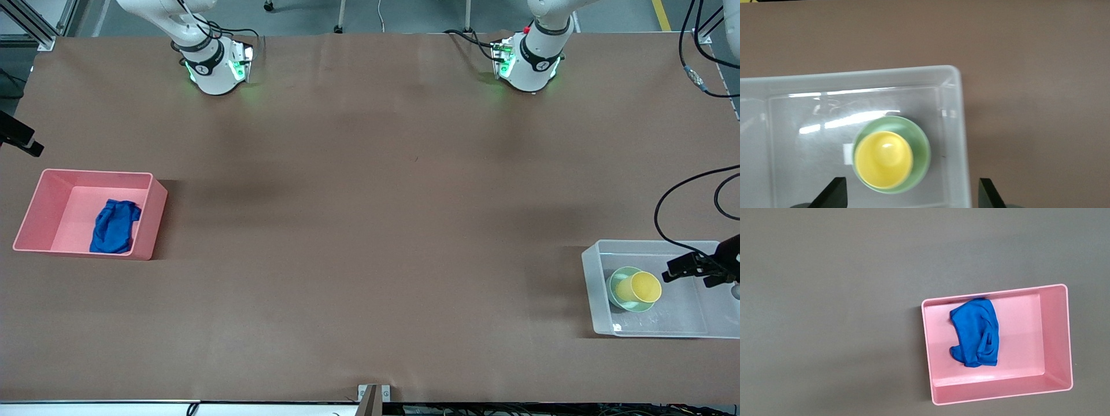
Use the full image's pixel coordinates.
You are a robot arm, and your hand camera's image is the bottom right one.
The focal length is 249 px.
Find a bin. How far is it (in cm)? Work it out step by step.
Location: (992, 392)
Edges: (927, 352), (1070, 336)
Apparent size = √((1070 − 927)² + (352 − 336)²) = 144 px
True size ≈ 33.2 cm
Depth = focal length × true size ÷ apparent size = 249 × 33.2 ÷ 144 = 57.4 cm
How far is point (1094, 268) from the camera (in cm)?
62.7
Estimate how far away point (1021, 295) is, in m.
0.632
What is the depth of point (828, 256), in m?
0.631
